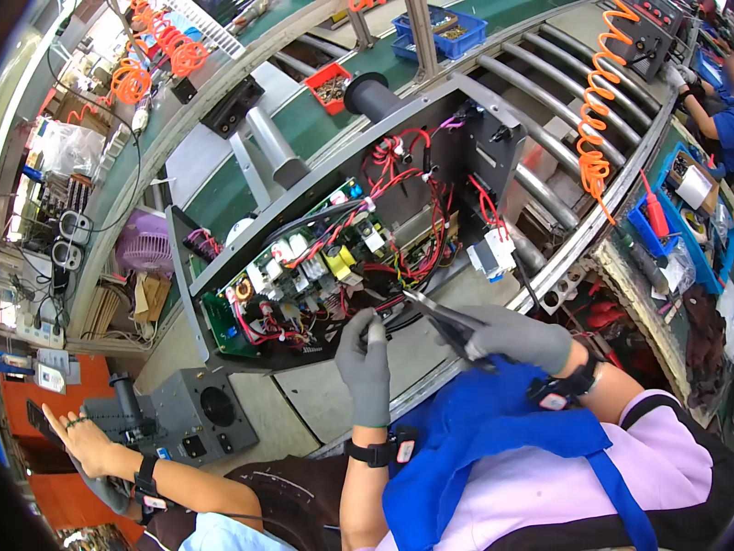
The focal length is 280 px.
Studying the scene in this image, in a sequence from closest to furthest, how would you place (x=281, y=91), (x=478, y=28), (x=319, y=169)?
1. (x=319, y=169)
2. (x=478, y=28)
3. (x=281, y=91)

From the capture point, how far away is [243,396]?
0.694m

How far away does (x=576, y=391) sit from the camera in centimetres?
25.3

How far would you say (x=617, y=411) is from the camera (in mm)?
220

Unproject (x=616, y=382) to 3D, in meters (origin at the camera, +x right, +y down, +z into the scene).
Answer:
(0.302, 0.137, 0.226)

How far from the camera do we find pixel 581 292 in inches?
29.42

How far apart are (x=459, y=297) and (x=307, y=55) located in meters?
1.437

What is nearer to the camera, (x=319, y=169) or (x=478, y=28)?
(x=319, y=169)

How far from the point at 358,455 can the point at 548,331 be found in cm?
27.9

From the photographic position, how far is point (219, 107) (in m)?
0.762

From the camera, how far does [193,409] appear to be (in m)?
0.531

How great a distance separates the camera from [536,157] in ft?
2.373

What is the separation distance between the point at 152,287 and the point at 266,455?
0.669 metres

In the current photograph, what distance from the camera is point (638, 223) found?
435 millimetres

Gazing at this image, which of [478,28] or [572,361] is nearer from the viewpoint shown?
[572,361]

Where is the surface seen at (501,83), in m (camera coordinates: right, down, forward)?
(0.689, -1.003, 1.102)

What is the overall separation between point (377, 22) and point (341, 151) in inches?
40.20

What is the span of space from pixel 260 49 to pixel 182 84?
18.4cm

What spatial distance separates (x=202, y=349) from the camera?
0.793 ft

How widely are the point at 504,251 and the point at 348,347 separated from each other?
0.953ft

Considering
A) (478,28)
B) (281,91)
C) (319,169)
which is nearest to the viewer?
(319,169)

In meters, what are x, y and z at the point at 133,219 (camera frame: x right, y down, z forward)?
(-0.596, -0.131, 0.523)
